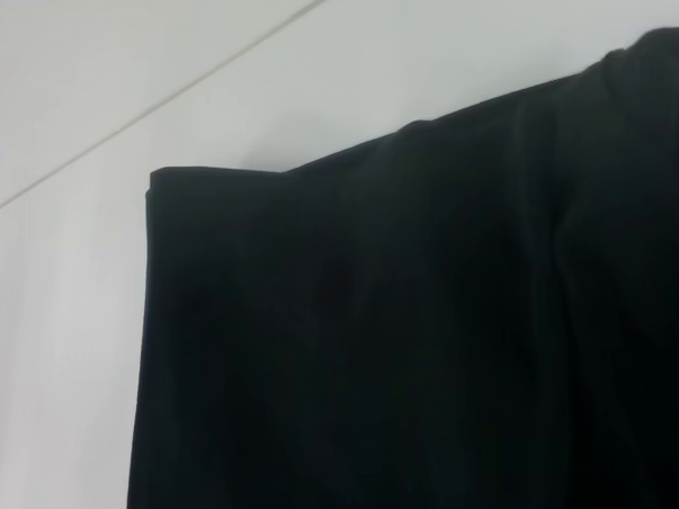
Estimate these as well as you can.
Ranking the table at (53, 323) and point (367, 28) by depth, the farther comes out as the table at (53, 323).
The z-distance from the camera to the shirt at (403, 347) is 274 millimeters.
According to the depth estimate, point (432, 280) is 269 millimeters from the camera.
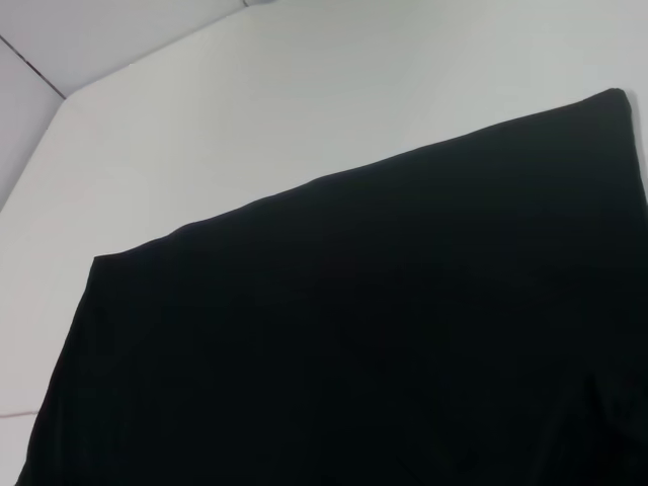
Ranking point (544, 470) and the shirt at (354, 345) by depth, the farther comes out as the shirt at (354, 345).
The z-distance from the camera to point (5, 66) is 996 millimeters.
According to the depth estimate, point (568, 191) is 407 millimeters from the camera.
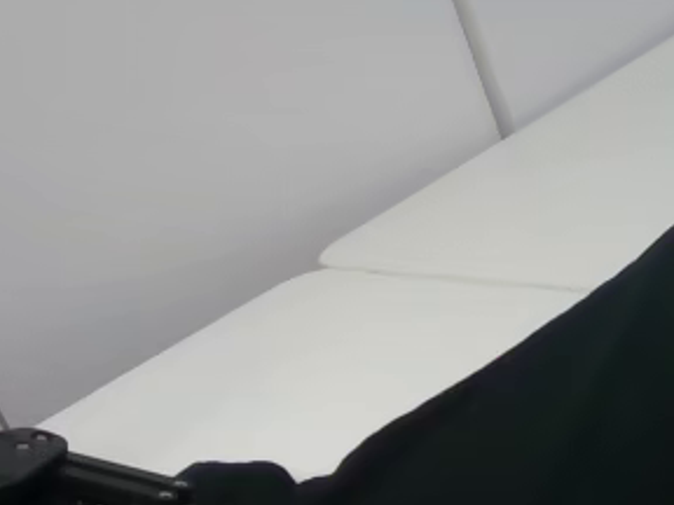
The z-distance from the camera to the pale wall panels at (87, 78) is 905 millimeters.
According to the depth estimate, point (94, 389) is 921 millimeters from the camera.
